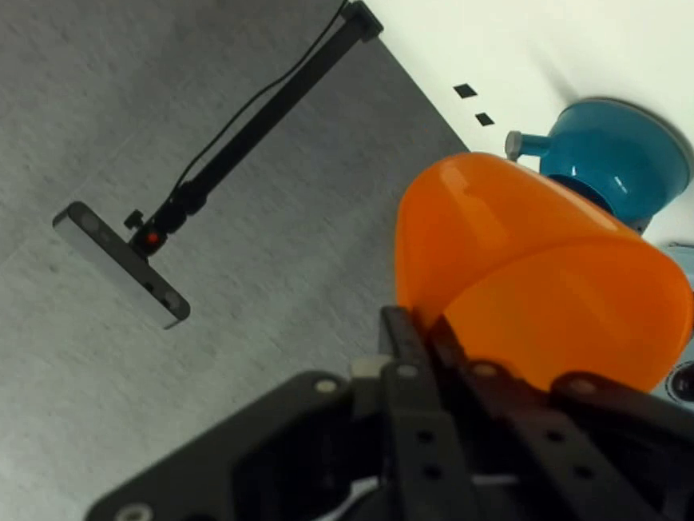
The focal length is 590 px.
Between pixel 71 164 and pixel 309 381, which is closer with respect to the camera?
pixel 309 381

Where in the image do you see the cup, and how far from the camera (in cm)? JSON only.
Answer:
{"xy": [465, 213], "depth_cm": 16.7}

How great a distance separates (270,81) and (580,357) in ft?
3.283

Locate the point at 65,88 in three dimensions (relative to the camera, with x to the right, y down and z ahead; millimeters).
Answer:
(-494, -303, 999)

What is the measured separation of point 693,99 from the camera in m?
0.453

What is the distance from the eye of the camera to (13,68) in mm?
972

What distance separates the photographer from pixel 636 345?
184 mm

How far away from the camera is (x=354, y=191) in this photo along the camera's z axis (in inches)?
44.61

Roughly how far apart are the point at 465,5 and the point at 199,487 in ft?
1.736

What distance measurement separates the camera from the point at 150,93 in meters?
1.040

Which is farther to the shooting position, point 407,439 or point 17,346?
point 17,346

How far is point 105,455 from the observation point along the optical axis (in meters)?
1.043

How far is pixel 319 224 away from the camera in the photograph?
3.675ft

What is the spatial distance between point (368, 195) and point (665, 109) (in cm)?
69.4

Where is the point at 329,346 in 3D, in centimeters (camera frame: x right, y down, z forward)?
(-3.6, 16.8, 114.5)

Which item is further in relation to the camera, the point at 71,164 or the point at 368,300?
the point at 368,300

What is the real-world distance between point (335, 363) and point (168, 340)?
1.065ft

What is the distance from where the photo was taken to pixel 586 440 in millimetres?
99
